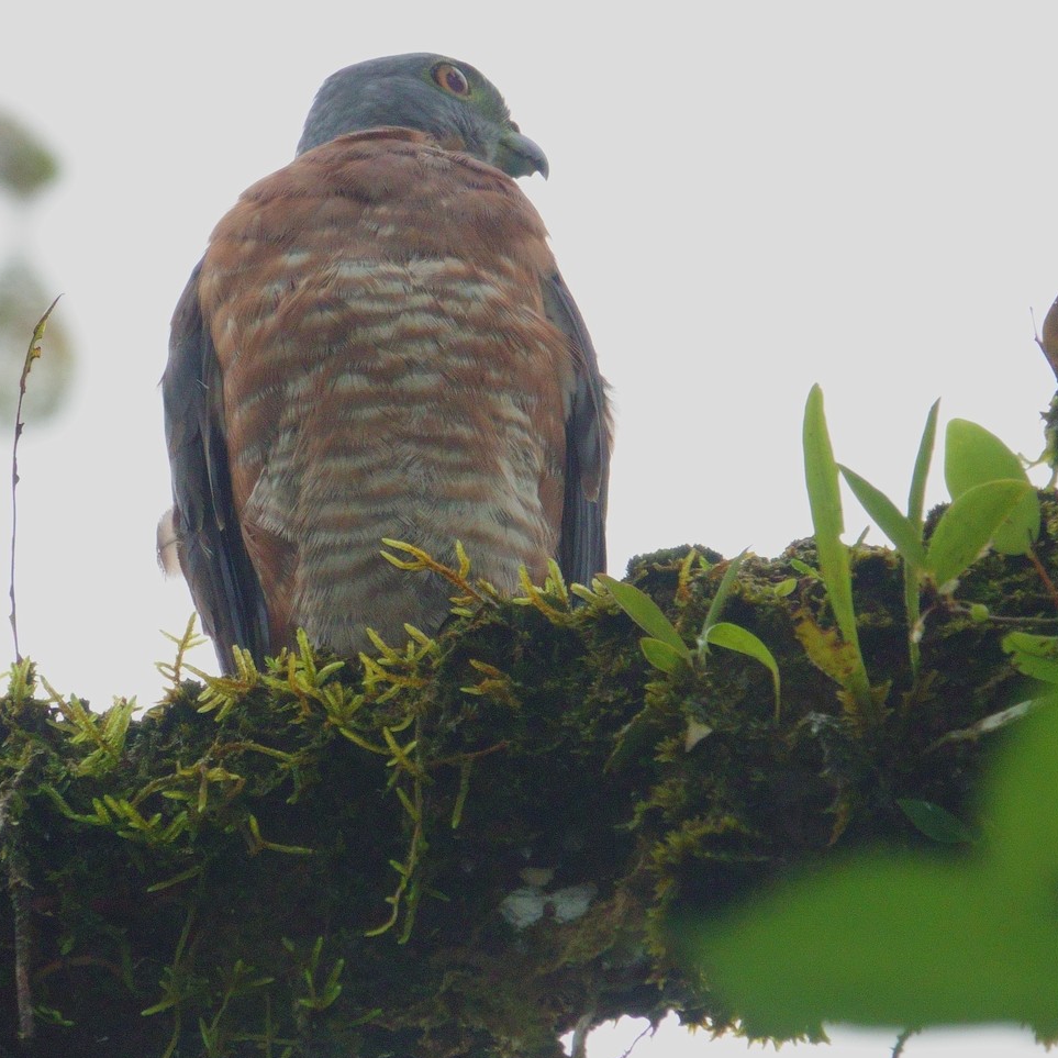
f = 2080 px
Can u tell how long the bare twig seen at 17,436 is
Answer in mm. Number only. 99
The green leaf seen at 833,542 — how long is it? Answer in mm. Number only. 75
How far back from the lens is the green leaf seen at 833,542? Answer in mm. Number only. 471
